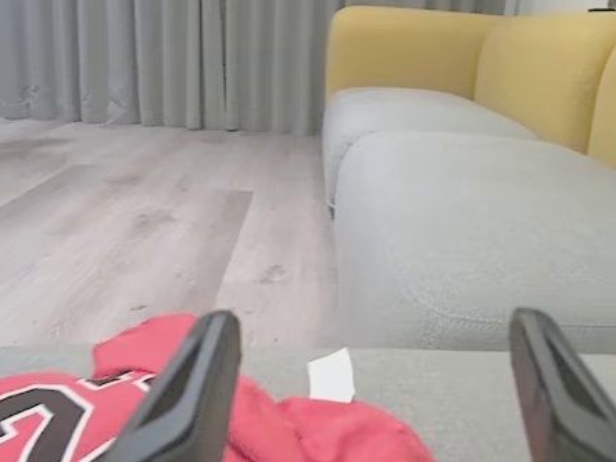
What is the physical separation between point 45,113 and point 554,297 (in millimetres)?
3591

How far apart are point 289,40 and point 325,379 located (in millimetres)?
3477

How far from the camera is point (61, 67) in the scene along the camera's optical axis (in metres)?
3.707

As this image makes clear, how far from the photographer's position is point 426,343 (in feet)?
2.079

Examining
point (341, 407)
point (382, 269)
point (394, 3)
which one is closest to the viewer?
point (341, 407)

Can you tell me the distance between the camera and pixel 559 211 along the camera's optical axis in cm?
87.7

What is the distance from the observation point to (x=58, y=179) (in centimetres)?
250.1

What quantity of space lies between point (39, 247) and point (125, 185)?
0.715 meters

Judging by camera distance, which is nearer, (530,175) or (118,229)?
(530,175)

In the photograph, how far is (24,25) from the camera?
143.69 inches

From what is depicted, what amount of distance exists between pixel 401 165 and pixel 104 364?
0.945m

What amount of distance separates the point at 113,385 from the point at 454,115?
73.07 inches

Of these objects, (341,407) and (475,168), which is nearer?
(341,407)

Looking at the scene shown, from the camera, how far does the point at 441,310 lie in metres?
0.641

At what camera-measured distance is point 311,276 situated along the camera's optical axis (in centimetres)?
164.9

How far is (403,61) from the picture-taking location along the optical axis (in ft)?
9.315

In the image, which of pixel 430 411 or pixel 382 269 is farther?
pixel 382 269

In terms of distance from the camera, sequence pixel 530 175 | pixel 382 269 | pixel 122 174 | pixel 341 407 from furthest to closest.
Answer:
pixel 122 174 → pixel 530 175 → pixel 382 269 → pixel 341 407

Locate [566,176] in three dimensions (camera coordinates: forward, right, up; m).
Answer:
(1.147, 0.450, 0.094)

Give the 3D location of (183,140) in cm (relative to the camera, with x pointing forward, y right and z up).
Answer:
(334.9, -58.3, 42.5)

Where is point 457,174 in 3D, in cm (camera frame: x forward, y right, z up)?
(111.2, 24.8, 9.4)

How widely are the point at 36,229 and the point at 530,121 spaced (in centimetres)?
144.8

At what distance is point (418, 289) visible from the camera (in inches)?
26.89
